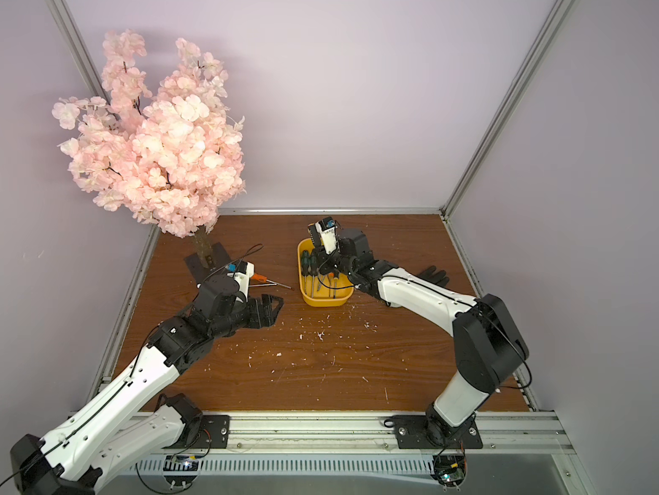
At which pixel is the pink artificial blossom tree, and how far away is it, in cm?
(168, 156), 59.1 cm
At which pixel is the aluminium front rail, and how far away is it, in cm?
(496, 433), 75.9 cm
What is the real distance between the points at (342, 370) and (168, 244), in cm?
75.1
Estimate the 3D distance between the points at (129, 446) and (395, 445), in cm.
58.7
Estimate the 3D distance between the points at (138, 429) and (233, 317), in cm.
26.2
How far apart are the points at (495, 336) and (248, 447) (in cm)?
59.8
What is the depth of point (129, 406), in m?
0.442
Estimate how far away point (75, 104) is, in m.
0.520
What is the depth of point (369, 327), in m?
0.926
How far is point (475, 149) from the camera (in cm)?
104.0
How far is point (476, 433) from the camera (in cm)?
74.0
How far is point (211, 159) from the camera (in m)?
0.609
